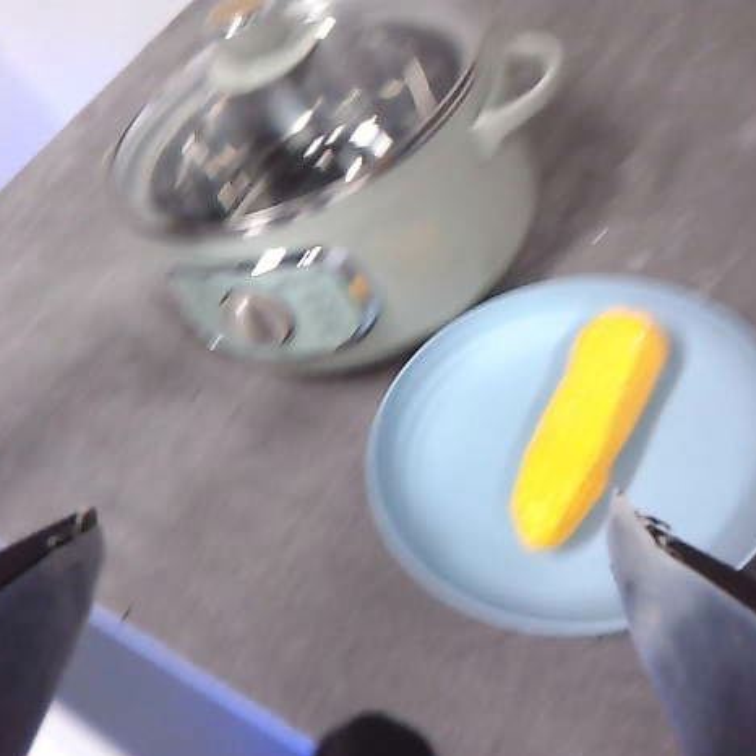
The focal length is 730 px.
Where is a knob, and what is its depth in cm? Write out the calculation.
Pixel: (257, 317)
Edges: (223, 315), (292, 322)
Span in pixels = √((292 − 223)² + (322 − 315)²) = 69 px
Real span ≈ 4.0 cm
Distance from the camera = focal length × real span ÷ span in pixels = 730 × 4.0 ÷ 69 = 42.3 cm
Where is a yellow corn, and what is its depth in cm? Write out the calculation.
Pixel: (620, 349)
Edges: (546, 412), (622, 445)
Span in pixels = √((622 − 546)² + (445 − 412)²) = 83 px
Real span ≈ 3.7 cm
Distance from the camera = focal length × real span ÷ span in pixels = 730 × 3.7 ÷ 83 = 32.5 cm
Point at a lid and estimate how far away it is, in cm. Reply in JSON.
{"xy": [304, 96], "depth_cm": 51.0}
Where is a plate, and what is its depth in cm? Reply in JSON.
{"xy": [711, 461], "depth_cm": 34.0}
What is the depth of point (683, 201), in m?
0.45
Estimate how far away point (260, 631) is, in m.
0.38
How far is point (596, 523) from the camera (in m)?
0.34
